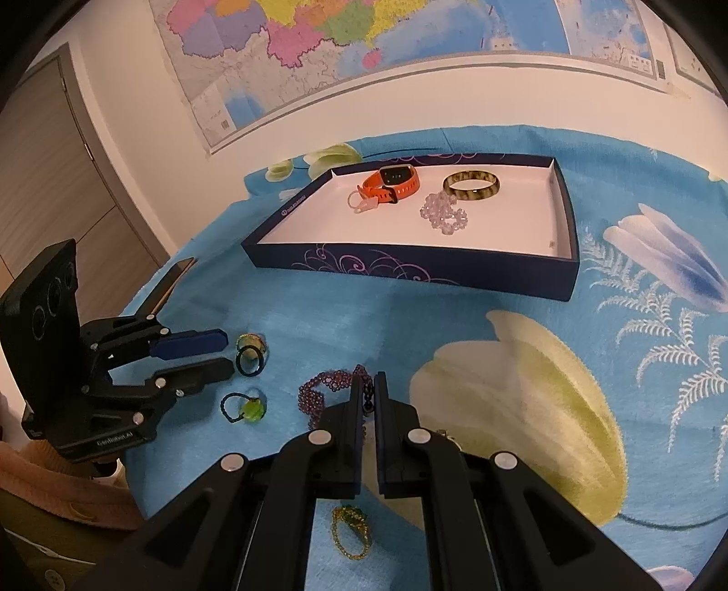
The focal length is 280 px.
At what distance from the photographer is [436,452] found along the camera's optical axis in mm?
69

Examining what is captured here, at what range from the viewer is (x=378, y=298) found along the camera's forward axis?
0.19 m

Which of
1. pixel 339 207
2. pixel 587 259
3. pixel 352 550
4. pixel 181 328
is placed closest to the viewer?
pixel 352 550

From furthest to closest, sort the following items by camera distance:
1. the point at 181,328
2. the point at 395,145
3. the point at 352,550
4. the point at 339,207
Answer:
the point at 395,145 > the point at 339,207 > the point at 181,328 > the point at 352,550

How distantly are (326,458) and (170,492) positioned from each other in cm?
15.7

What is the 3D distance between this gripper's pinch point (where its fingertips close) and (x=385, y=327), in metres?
0.05

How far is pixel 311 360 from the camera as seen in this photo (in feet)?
0.57

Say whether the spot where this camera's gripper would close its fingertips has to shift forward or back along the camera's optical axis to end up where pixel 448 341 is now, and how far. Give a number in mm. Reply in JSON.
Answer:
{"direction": "forward", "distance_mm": 21}

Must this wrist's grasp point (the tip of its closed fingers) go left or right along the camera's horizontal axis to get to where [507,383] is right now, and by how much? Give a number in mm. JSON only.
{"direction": "right", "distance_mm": 68}

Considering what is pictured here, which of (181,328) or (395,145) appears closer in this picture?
(181,328)

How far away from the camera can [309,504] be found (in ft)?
0.18

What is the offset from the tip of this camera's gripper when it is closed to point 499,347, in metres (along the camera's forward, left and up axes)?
(0.007, -0.070, 0.019)

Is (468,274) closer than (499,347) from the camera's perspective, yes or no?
No

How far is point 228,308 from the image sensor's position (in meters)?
0.25

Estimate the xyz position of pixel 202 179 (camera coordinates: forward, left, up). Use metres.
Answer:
(0.661, 0.487, 0.404)

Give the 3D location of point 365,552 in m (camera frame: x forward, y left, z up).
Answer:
(0.087, 0.000, -0.102)

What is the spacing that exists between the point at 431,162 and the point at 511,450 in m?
0.31

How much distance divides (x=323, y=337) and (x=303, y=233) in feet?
0.54

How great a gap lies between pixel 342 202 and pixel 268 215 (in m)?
0.14

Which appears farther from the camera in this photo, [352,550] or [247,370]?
[247,370]

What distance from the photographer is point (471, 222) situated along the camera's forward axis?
219 mm

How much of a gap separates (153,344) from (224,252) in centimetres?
22.9

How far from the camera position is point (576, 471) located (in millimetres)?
79

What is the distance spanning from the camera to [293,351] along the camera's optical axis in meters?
0.18

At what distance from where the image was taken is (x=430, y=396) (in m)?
0.13

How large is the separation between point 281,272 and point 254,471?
217 mm

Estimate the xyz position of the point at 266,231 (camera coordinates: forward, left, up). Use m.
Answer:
(0.293, 0.112, 0.094)
